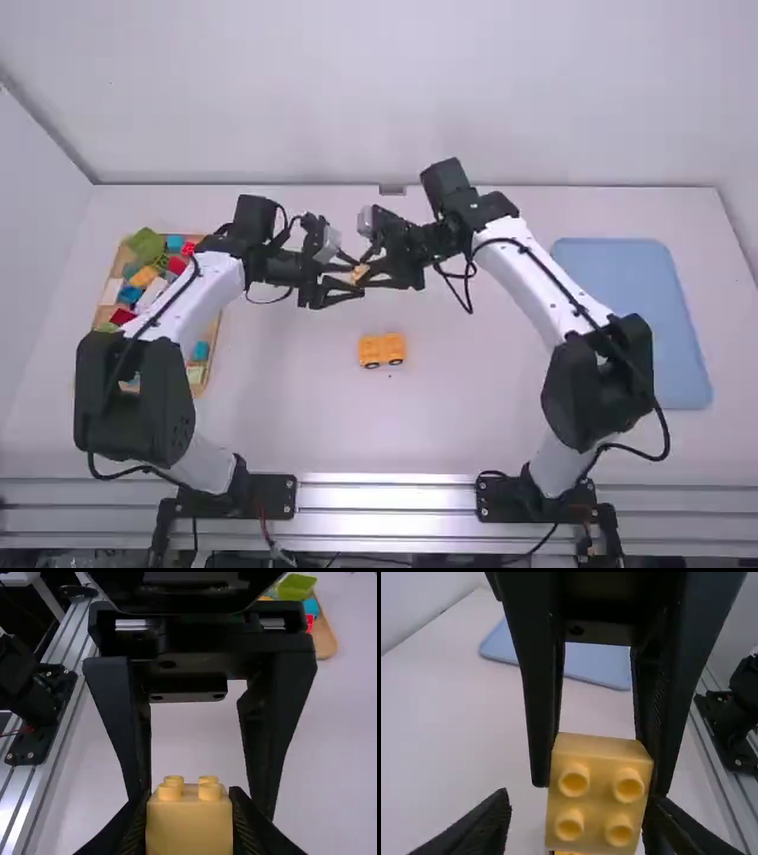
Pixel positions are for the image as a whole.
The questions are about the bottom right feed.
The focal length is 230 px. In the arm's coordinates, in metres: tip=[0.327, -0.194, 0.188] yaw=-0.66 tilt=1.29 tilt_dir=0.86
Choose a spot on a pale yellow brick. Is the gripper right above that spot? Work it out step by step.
Pale yellow brick: at (600, 803)
Where the gripper would land: (575, 799)
Offset right in the picture: about 0.004 m
Offset up in the picture: about -0.012 m
Picture right, in the arm's axes = (cos(yaw), sin(yaw)) = (cos(-0.66), sin(-0.66)) = (0.790, -0.613)
Picture up, in the arm's axes = (-sin(yaw), cos(yaw)) = (0.613, 0.790)
Move = offset right * picture right + offset up * picture up = 0.004 * (0.790, -0.613) + (-0.012) * (0.613, 0.790) = (-0.004, -0.012) m
Goal = tip + move = (0.327, -0.194) + (-0.004, -0.012) = (0.323, -0.206) m
Distance to move = sqrt((-0.004)^2 + (-0.012)^2) = 0.013 m
Lined up (within 0.02 m)? 0.013 < 0.02, so yes
